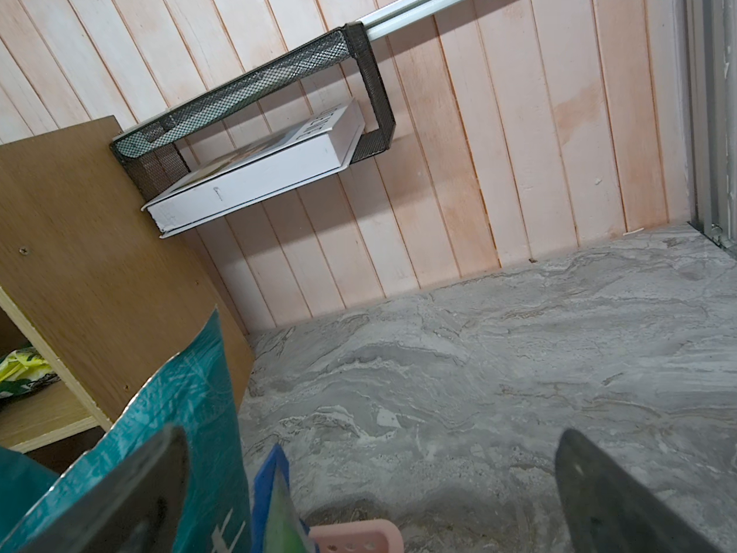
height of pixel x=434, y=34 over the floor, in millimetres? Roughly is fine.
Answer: ~329 mm
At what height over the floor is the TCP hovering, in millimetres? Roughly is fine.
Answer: ~273 mm
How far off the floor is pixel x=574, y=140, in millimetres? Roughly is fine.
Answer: ~144 mm
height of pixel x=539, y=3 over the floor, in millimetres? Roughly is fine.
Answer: ~314 mm
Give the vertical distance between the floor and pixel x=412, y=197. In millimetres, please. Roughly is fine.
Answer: ~137 mm
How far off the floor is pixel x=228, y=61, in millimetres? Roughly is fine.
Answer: ~402 mm
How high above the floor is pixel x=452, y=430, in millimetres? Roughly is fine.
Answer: ~0 mm
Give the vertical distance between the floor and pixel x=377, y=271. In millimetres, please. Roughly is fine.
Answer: ~38 mm
